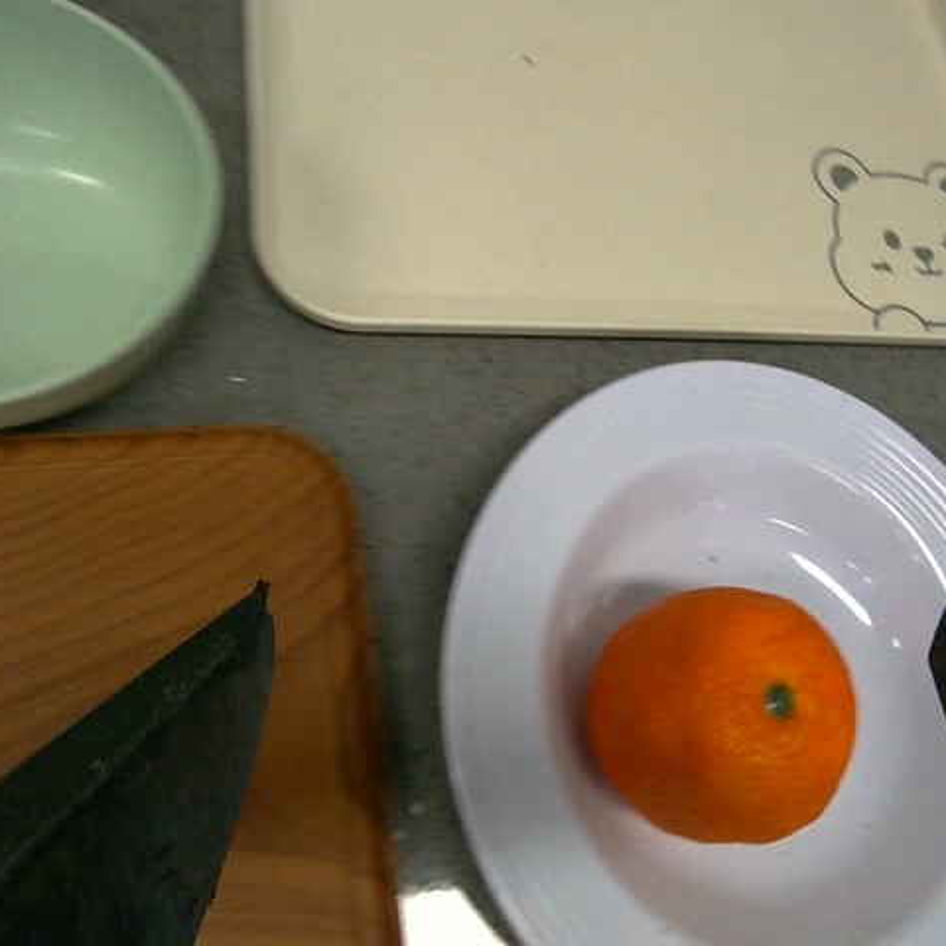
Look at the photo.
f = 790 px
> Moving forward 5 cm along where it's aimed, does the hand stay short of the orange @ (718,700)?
Yes
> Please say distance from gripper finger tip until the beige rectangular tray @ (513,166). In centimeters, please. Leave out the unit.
27
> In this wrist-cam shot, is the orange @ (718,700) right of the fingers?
Yes
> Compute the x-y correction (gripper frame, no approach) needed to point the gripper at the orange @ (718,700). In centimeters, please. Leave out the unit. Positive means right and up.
4, -8
